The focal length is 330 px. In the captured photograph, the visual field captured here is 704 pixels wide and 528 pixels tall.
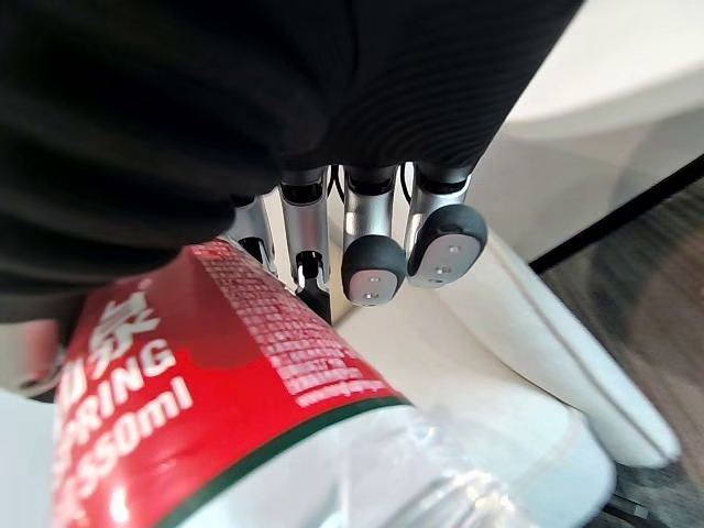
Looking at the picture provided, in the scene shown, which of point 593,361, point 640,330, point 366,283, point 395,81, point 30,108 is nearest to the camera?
point 30,108

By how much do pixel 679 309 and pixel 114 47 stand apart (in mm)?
828

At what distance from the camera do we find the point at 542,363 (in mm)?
298

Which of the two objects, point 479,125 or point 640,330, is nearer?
point 479,125

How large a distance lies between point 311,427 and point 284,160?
53 mm

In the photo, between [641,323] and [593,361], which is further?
[641,323]

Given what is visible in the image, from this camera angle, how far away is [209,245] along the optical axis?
8.7 cm

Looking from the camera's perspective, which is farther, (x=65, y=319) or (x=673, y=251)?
(x=673, y=251)

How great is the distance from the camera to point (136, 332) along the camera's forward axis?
6.7cm

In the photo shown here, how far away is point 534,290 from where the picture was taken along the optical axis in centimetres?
30.9

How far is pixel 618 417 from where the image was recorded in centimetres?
32.5

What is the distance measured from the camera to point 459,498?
64mm

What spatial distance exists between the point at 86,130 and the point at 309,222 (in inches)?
3.07

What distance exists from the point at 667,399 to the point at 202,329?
722 millimetres

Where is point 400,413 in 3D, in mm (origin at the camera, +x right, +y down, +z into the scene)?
(12, 28, 70)

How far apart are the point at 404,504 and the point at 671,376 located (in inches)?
27.90

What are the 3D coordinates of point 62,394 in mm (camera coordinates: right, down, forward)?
(-60, 25, 71)

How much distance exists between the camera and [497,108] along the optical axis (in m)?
0.070

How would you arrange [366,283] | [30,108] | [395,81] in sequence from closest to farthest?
[30,108], [395,81], [366,283]

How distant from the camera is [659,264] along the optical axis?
65.5 centimetres

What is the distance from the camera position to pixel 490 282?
0.282 metres

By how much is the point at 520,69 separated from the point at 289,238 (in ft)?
0.270

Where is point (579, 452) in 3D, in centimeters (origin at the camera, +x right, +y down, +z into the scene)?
(23.6, 17.3, 33.2)
